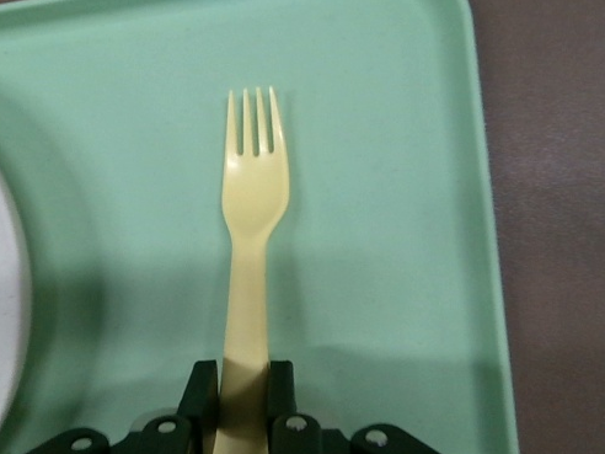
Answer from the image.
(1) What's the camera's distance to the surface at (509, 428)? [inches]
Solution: Looks like 6.2 in.
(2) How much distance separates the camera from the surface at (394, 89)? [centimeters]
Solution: 17.3 cm from the camera.
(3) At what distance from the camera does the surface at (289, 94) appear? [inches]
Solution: I'd estimate 6.9 in.
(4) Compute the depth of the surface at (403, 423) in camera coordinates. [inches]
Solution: It's about 6.7 in away.
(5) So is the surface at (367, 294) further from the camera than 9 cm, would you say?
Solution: Yes
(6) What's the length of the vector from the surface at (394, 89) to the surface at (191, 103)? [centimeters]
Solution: My estimate is 7.6 cm.
